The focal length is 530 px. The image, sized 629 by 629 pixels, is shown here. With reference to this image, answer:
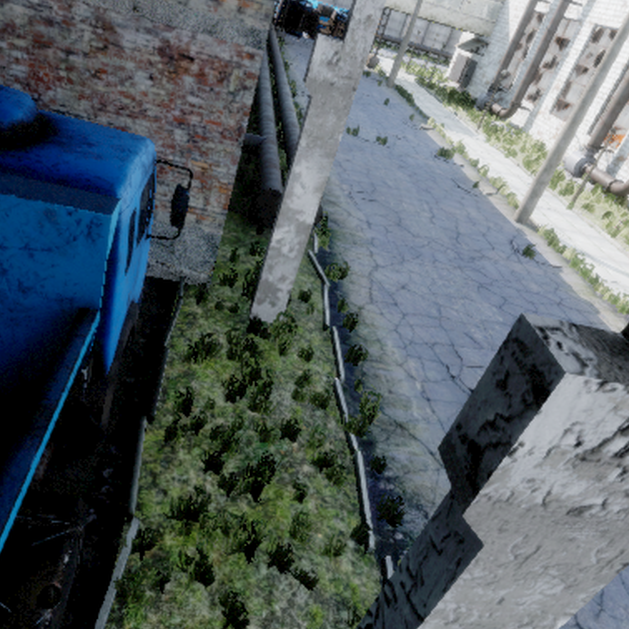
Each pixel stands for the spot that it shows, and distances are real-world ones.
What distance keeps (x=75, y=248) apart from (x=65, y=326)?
0.68 meters

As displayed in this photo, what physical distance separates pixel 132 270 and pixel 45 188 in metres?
1.68

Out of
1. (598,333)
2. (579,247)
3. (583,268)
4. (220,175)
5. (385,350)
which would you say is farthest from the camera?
(579,247)

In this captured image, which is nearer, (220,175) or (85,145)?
(85,145)

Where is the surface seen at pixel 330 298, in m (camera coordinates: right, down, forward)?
(0.29, -0.35, 11.35)

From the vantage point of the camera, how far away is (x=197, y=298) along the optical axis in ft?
32.1

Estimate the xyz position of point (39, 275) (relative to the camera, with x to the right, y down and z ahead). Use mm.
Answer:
(-2139, -305, 3928)

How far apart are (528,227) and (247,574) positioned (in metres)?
17.0

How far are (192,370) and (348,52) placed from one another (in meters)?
5.22

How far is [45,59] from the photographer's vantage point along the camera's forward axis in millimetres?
7666

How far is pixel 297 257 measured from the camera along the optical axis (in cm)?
923

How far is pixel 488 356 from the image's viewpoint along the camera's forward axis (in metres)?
11.3

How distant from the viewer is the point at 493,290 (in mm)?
14140

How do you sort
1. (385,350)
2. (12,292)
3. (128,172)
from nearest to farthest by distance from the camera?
(12,292) → (128,172) → (385,350)

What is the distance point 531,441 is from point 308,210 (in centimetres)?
738

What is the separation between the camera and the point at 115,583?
5.13 meters

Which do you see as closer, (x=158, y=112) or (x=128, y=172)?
(x=128, y=172)

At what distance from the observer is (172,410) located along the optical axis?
748 cm

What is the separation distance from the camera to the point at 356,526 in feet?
21.7

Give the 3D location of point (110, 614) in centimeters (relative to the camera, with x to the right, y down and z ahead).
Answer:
(-201, 292, 514)

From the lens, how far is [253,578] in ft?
19.4

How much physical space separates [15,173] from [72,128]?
114 cm
